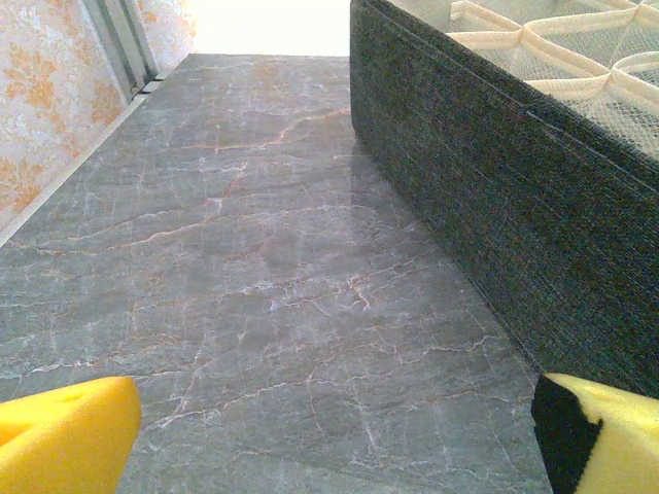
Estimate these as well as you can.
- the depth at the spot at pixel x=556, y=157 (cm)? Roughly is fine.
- around 12cm
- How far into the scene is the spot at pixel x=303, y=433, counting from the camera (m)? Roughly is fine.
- around 0.17m
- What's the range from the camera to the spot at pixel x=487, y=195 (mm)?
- around 166mm
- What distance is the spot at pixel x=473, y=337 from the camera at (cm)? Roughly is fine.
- around 19cm
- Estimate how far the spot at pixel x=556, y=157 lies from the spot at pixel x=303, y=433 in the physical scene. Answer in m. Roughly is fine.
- around 0.14m
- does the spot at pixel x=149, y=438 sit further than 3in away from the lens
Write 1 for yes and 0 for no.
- 1
